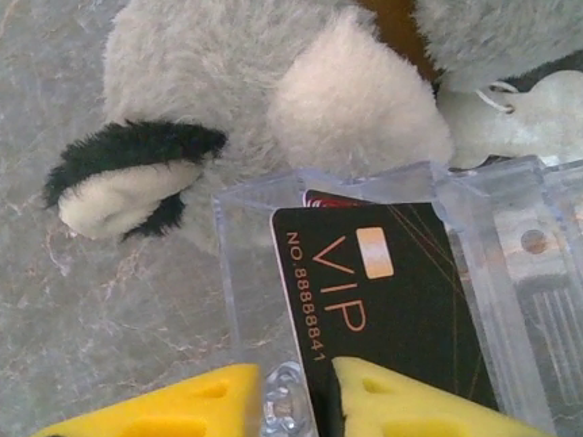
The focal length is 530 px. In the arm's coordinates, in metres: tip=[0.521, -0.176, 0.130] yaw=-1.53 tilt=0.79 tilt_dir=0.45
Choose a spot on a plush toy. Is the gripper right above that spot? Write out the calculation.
Plush toy: at (295, 37)
Going straight down, the gripper lands at: (288, 387)
Gap right in the image ≈ -0.004 m
Gap up in the image ≈ 0.079 m
Image right, in the arm's axes = (cos(yaw), sin(yaw)) = (cos(-1.53), sin(-1.53)) = (0.041, -0.999)
Image up, in the arm's axes = (-sin(yaw), cos(yaw)) = (0.999, 0.041)
Move = gap right × image right + gap up × image up = -0.004 × (0.041, -0.999) + 0.079 × (0.999, 0.041) = (0.079, 0.007) m
New position = tip + move = (0.521, -0.176) + (0.079, 0.007) = (0.600, -0.169) m
Distance to move = √(0.079² + 0.007²) = 0.079 m
Lined up (within 0.02 m)? 0.079 ≥ 0.02, so no
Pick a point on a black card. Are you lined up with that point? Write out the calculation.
Black card: at (371, 276)
Going straight down, the gripper lands at: (288, 387)
Gap right in the image ≈ 0.014 m
Gap up in the image ≈ 0.019 m
Image right, in the arm's axes = (cos(yaw), sin(yaw)) = (cos(-1.53), sin(-1.53)) = (0.041, -0.999)
Image up, in the arm's axes = (-sin(yaw), cos(yaw)) = (0.999, 0.041)
Move = gap right × image right + gap up × image up = 0.014 × (0.041, -0.999) + 0.019 × (0.999, 0.041) = (0.020, -0.013) m
New position = tip + move = (0.521, -0.176) + (0.020, -0.013) = (0.541, -0.189) m
Distance to move = √(0.020² + (-0.013)²) = 0.024 m
Lined up (within 0.02 m)? 0.024 ≥ 0.02, so no
